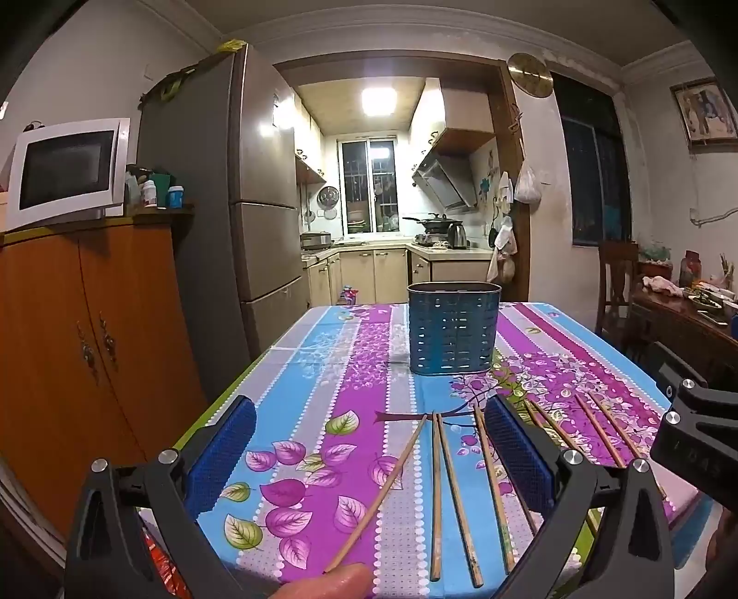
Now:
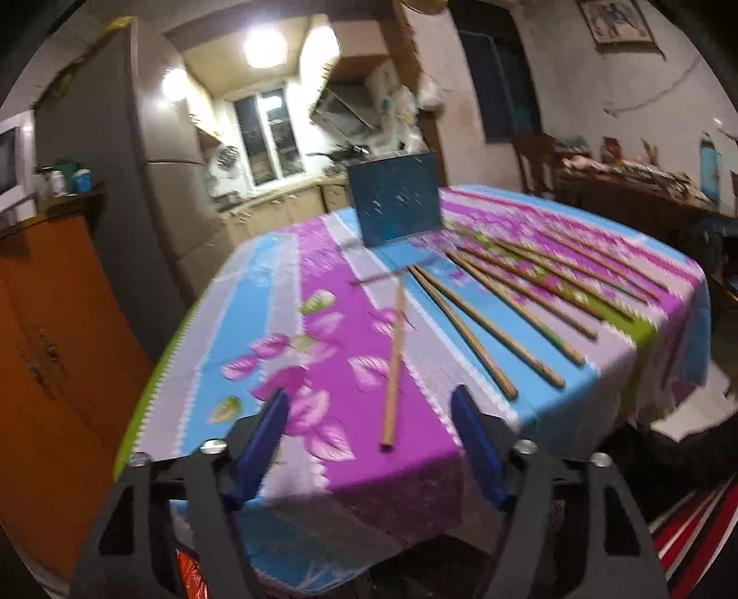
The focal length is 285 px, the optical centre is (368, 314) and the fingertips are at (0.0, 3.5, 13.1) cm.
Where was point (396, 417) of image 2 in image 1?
[344, 556]
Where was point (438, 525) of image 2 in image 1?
out of view
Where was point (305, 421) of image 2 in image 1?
[287, 529]
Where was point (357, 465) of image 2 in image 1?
[303, 575]
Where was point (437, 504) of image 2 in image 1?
out of view
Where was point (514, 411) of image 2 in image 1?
[429, 588]
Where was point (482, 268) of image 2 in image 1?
[493, 439]
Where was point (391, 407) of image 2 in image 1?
[346, 548]
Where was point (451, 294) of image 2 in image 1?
[448, 464]
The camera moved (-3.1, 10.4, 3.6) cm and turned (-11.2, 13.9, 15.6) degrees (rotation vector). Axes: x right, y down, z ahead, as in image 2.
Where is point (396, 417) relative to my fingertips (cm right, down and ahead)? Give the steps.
Match in image 1: (344, 556)
Lens distortion: too large to triangulate
Depth ≈ 16.9 cm
Right of the camera ≈ 1.7 cm
Down from the camera ≈ 6.5 cm
Offset = (right, down, depth) - fingertips = (1.7, 6.5, 16.9) - (0.0, 3.5, 13.1) = (1.7, 3.0, 3.8) cm
If I closed now, would that point be between the fingertips? no
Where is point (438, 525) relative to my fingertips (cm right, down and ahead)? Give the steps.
Match in image 1: out of view, so can't triangulate
Depth ≈ 15.2 cm
Right of the camera ≈ 4.8 cm
Down from the camera ≈ 14.6 cm
Offset = (right, down, depth) - fingertips = (4.8, 14.6, 15.2) - (0.0, 3.5, 13.1) = (4.8, 11.1, 2.1) cm
If I closed now, would that point be between the fingertips? no
